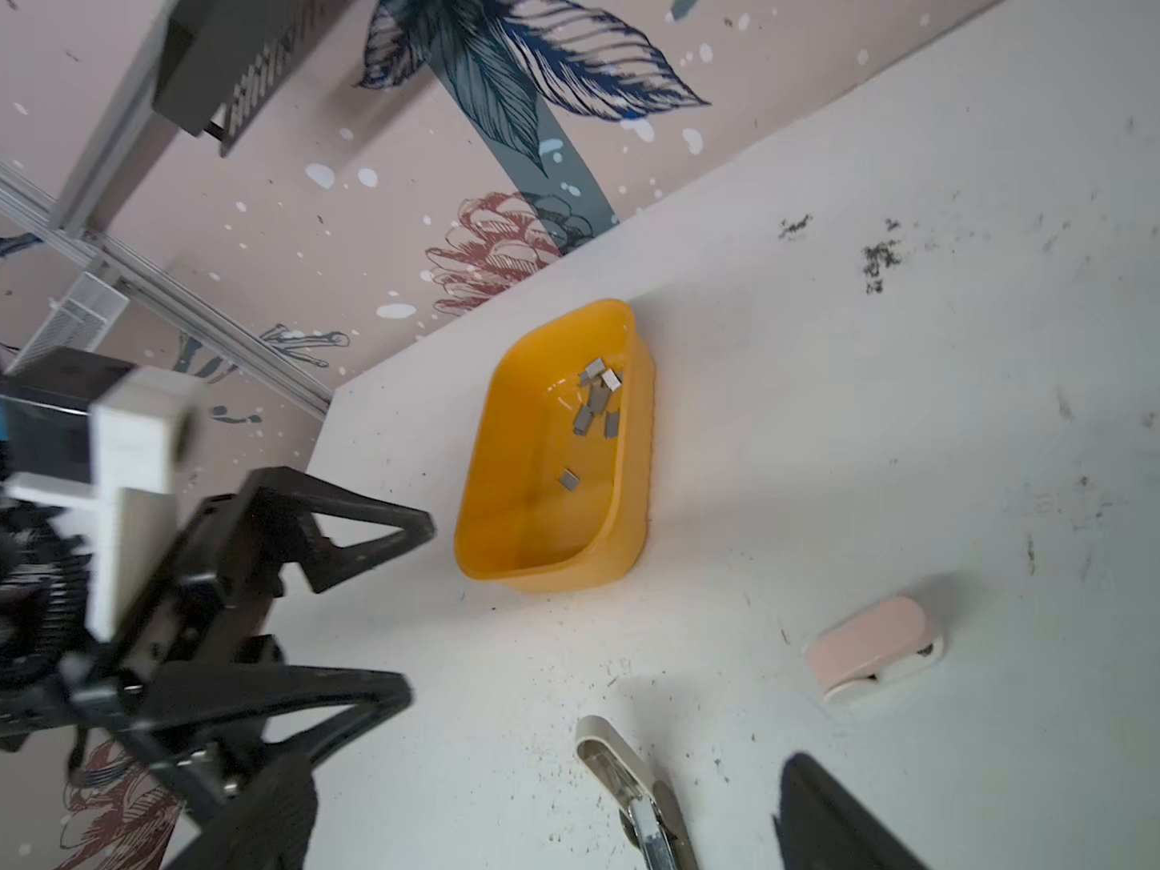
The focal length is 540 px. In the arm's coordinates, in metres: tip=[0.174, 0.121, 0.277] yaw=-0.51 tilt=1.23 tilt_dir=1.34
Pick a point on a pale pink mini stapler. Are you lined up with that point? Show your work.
Pale pink mini stapler: pixel (885, 645)
Where the gripper would land if lowered straight down: (878, 867)
Gap right in the image ≈ 0.041 m
Gap up in the image ≈ 0.080 m
Image right, in the arm's axes = (cos(yaw), sin(yaw)) = (cos(-0.51), sin(-0.51)) = (0.873, -0.488)
Image up, in the arm's axes = (-sin(yaw), cos(yaw)) = (0.488, 0.873)
Move = gap right · image right + gap up · image up = 0.041 · (0.873, -0.488) + 0.080 · (0.488, 0.873) = (0.075, 0.050) m
Target = tip + move = (0.174, 0.121) + (0.075, 0.050) = (0.249, 0.171) m
Distance to move = √(0.075² + 0.050²) = 0.090 m
Lined up (within 0.02 m)? 0.090 ≥ 0.02, so no
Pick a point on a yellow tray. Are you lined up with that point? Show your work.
Yellow tray: pixel (543, 538)
Where the gripper would land if lowered straight down: (878, 867)
Gap right in the image ≈ -0.188 m
Gap up in the image ≈ 0.238 m
Image right, in the arm's axes = (cos(yaw), sin(yaw)) = (cos(-0.51), sin(-0.51)) = (0.873, -0.488)
Image up, in the arm's axes = (-sin(yaw), cos(yaw)) = (0.488, 0.873)
Move = gap right · image right + gap up · image up = -0.188 · (0.873, -0.488) + 0.238 · (0.488, 0.873) = (-0.048, 0.300) m
Target = tip + move = (0.174, 0.121) + (-0.048, 0.300) = (0.126, 0.421) m
Distance to move = √((-0.048)² + 0.300²) = 0.304 m
Lined up (within 0.02 m)? 0.304 ≥ 0.02, so no
